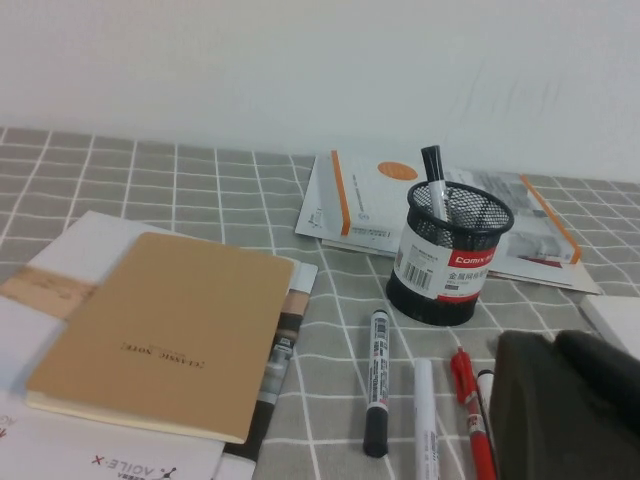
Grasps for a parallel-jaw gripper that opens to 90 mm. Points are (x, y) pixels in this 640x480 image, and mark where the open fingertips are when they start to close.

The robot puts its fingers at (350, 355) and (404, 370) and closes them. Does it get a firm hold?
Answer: Yes

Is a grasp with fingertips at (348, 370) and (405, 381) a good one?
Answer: Yes

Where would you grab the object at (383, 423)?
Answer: [[353, 372], [400, 381]]

